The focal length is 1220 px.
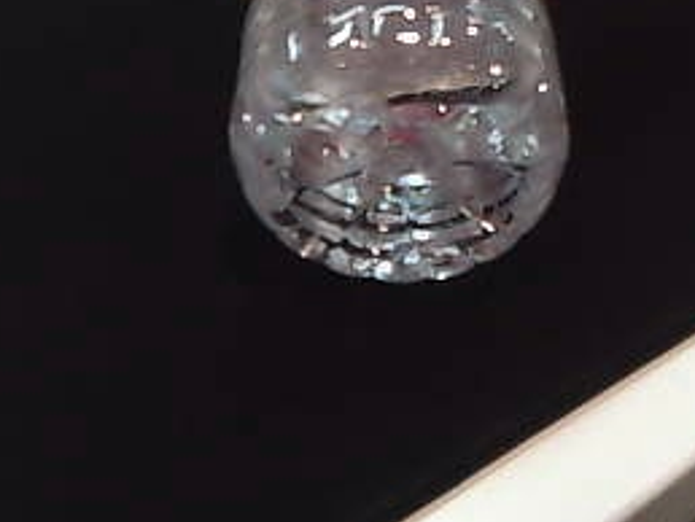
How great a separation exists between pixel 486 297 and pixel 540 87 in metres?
0.046

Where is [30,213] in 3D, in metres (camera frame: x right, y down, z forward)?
(-0.068, -0.010, 0.262)

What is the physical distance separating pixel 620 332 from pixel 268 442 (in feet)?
0.237

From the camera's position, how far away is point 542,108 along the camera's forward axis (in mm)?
222

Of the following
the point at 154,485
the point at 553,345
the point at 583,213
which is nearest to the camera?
the point at 154,485

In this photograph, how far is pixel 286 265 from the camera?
25.1cm

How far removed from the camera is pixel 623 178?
0.269m

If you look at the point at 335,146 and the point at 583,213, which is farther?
the point at 583,213

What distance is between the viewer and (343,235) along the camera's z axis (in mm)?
230

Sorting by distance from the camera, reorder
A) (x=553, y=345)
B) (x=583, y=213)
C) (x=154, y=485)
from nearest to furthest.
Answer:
(x=154, y=485), (x=553, y=345), (x=583, y=213)

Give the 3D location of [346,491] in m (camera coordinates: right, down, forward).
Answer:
(0.000, 0.040, 0.216)

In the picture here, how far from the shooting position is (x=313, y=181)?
0.738 ft

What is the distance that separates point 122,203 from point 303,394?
0.212ft

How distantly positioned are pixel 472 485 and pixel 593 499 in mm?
21

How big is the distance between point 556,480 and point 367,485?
3.4 cm

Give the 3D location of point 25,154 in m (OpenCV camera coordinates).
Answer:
(-0.073, -0.024, 0.275)

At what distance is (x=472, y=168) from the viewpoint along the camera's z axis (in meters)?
0.221

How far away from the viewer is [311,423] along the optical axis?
22.5 centimetres

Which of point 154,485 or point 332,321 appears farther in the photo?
point 332,321

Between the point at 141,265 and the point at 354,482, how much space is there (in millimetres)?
67

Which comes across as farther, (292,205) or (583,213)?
(583,213)

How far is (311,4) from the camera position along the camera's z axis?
0.229m

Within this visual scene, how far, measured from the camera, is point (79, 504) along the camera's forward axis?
0.214m
